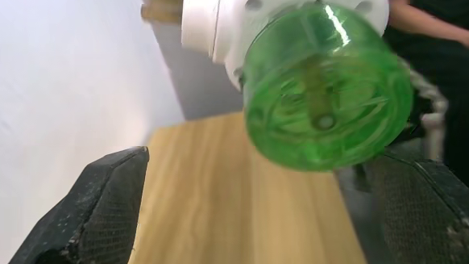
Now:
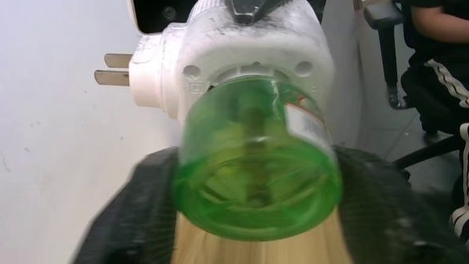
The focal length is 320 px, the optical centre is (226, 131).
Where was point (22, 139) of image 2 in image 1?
[5, 110]
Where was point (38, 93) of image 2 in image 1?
[21, 62]
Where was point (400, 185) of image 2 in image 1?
on the gripper
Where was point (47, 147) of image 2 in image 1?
[30, 121]
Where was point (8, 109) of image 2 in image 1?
out of view
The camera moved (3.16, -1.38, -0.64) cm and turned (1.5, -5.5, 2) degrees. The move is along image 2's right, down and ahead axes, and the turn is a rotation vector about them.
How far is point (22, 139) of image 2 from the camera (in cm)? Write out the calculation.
Same point in image 1: (5, 110)
Lens distortion: small
Corrected for the turn = (5, 110) rotated by (-1.5, 5.5, -2) degrees = (47, 126)
Shift in x = 47 - 22 = 25 px
Pixels from centre = 47 - 226 = -179 px
Depth = (focal length · move right - pixels from centre · move ahead) / shift = (320 · 3.16 - (-179) · (-0.64)) / 25 = (1011.2 - 114.56) / 25 = 896.64 / 25 = 35.9 cm
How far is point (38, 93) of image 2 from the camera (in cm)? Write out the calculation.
Same point in image 1: (21, 62)
Lens distortion: small
Corrected for the turn = (21, 62) rotated by (-1.5, 5.5, -2) degrees = (61, 80)
Shift in x = 61 - 38 = 23 px
Pixels from centre = 61 - 226 = -165 px
Depth = (focal length · move right - pixels from centre · move ahead) / shift = (320 · 3.16 - (-165) · (-0.64)) / 23 = (1011.2 - 105.6) / 23 = 905.6 / 23 = 39.4 cm
